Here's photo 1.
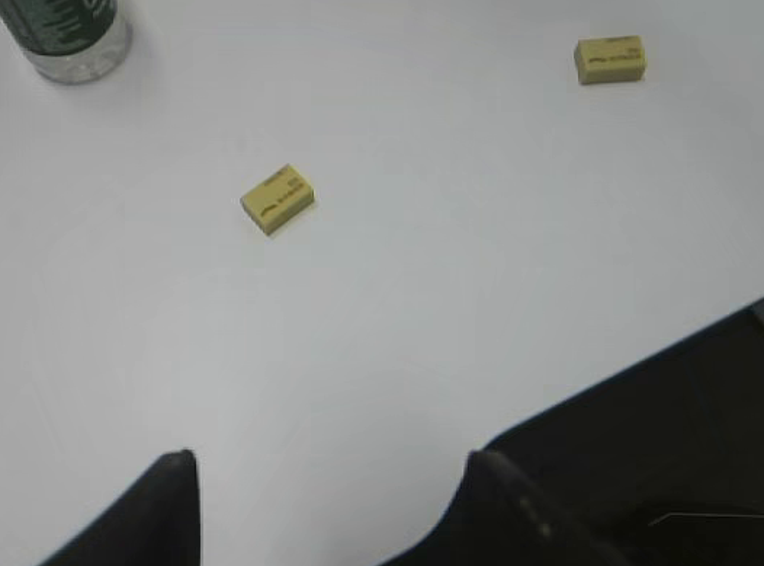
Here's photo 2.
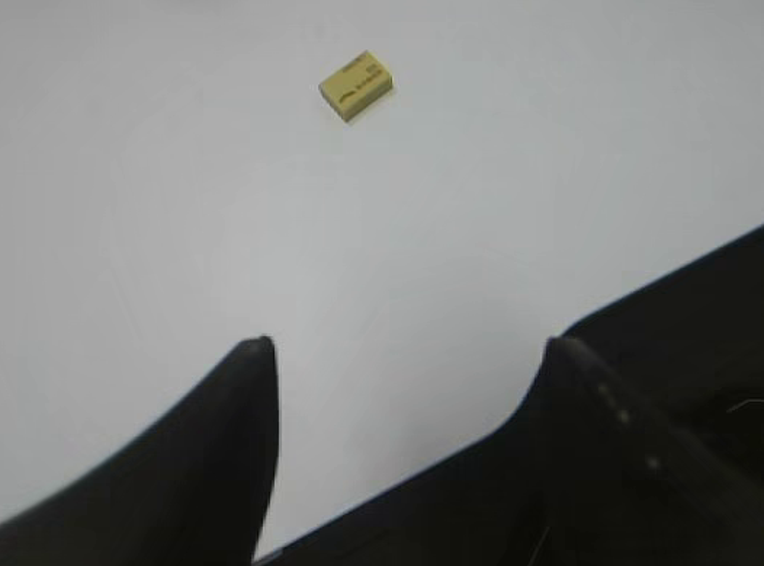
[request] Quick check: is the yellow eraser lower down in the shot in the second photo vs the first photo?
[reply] No.
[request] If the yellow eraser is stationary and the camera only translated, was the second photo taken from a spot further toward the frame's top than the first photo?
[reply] No.
